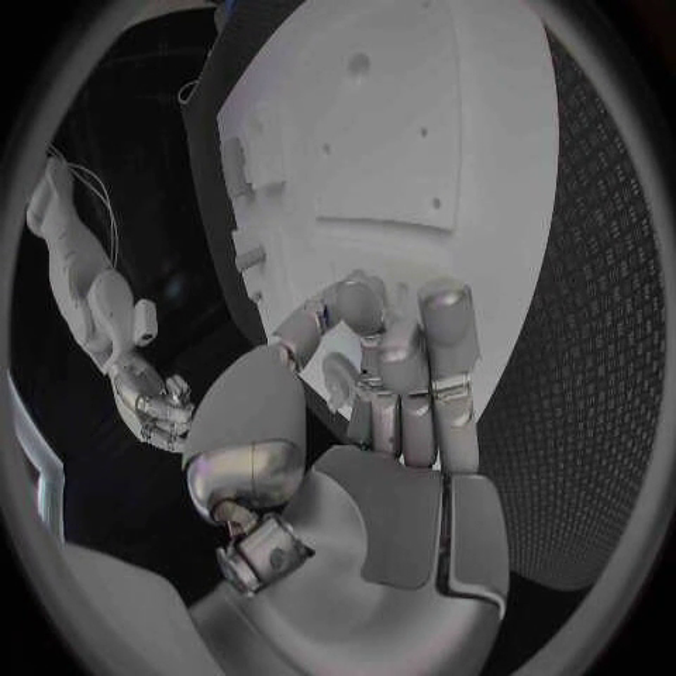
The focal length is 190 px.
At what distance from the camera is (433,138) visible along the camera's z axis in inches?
2.63

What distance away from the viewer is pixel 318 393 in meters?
0.326

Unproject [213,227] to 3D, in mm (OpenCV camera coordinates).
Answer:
(-328, -229, 395)

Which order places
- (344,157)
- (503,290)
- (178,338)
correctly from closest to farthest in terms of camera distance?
(503,290), (344,157), (178,338)

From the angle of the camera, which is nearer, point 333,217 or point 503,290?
point 503,290

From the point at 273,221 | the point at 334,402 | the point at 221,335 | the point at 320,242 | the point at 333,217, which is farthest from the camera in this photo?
the point at 221,335

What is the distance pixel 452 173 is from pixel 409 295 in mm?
64

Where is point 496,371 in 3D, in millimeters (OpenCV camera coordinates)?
(104, 18, 99)

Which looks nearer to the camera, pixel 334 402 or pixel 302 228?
pixel 302 228

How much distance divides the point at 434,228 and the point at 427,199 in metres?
0.016

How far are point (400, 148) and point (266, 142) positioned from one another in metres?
0.126

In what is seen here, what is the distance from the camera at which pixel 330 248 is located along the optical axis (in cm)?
15.5

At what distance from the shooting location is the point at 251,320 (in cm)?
44.7

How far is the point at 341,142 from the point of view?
99 mm

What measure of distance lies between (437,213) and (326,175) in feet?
0.270

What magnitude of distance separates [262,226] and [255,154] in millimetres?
81

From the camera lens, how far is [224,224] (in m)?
0.328

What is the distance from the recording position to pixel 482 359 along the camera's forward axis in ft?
0.345

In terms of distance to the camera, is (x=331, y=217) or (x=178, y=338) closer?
(x=331, y=217)

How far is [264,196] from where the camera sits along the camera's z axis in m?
0.190

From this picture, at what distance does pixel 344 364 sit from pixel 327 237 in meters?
0.108

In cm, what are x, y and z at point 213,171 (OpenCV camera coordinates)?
(-25.6, -27.0, 27.6)

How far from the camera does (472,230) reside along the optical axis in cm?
8.1
